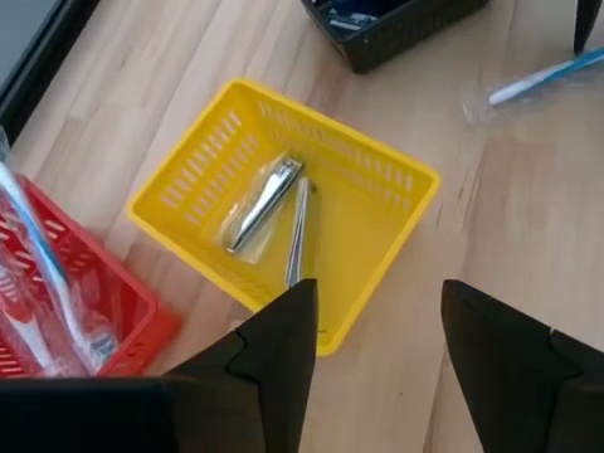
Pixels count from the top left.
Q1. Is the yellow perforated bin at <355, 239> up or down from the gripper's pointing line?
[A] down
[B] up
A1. A

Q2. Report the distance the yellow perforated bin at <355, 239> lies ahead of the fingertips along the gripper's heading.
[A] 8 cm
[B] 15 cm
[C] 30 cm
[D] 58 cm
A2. B

